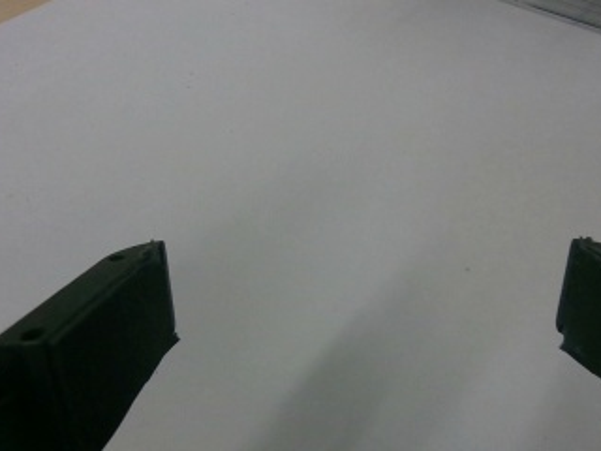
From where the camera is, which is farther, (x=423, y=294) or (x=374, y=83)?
(x=374, y=83)

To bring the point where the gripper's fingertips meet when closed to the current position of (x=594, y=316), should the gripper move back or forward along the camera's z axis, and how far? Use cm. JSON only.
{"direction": "back", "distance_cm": 3.5}

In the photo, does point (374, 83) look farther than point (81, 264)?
Yes

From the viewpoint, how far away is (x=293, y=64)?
262mm

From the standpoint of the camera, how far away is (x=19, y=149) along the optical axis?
0.24 meters

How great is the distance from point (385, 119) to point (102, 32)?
0.703 ft

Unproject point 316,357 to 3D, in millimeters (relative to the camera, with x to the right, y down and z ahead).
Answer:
(6, 51, 158)

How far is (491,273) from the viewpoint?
0.17 m

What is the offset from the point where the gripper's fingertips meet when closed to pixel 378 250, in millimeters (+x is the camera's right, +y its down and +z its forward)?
(17, 4, 69)

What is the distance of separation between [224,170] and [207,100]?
0.190ft

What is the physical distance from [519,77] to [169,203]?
0.710 ft

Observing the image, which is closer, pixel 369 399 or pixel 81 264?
pixel 369 399

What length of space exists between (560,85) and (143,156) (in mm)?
245

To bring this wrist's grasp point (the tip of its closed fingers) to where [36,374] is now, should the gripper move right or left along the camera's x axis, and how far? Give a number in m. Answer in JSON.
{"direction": "left", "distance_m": 0.055}

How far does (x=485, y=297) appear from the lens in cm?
16.5

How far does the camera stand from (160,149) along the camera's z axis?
0.23 meters

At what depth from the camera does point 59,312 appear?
0.07 meters

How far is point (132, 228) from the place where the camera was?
200mm

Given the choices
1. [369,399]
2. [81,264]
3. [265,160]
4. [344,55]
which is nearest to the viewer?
[369,399]

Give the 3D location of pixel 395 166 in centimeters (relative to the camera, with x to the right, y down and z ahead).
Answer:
(4.9, -3.1, 20.8)

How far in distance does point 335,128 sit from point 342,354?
0.12 meters

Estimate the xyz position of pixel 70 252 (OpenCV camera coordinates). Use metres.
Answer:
(-0.105, 0.013, 0.195)

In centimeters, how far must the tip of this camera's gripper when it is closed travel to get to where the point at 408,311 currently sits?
6.5

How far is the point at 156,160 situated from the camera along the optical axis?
22.4 centimetres

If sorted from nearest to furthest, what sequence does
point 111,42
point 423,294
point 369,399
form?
point 369,399 → point 423,294 → point 111,42

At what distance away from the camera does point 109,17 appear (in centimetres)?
30.8

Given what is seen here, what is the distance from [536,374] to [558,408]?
0.042 feet
